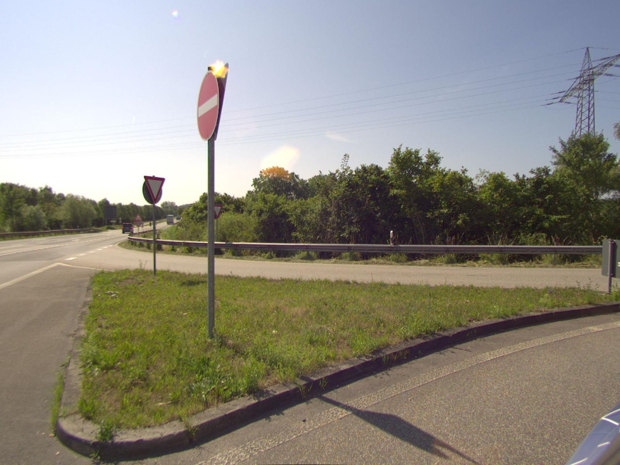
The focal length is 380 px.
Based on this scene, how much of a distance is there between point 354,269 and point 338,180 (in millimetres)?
9794

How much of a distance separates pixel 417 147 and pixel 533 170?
8853 millimetres

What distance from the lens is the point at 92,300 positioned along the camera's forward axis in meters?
6.76

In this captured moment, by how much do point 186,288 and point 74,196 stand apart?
79.6 m

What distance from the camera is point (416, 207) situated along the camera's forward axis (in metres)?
22.1

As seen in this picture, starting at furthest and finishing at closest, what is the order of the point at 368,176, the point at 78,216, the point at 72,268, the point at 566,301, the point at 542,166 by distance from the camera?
1. the point at 78,216
2. the point at 542,166
3. the point at 368,176
4. the point at 72,268
5. the point at 566,301

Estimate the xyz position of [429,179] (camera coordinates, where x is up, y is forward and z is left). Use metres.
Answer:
(2.83, 21.48, -6.66)

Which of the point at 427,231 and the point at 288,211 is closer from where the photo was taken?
the point at 427,231

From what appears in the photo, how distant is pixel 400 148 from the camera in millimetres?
20911

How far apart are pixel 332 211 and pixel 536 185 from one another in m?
13.2

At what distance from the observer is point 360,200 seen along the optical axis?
24.1m

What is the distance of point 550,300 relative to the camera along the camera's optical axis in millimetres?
6870

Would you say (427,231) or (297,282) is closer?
(297,282)

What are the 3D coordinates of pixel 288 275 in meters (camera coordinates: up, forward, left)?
(-1.29, 12.03, 0.66)

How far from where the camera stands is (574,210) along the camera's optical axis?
23763 mm

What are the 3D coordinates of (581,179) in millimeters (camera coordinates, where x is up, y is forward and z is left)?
(3652, 27623, -19288)

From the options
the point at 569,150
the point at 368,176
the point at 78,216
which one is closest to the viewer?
the point at 368,176

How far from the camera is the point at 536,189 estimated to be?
24.4m

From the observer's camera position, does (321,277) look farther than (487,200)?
No

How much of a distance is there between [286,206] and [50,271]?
54.5 feet

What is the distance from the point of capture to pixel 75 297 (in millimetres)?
8076

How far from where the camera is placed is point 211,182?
14.4 feet

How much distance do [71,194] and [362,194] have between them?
6936 cm
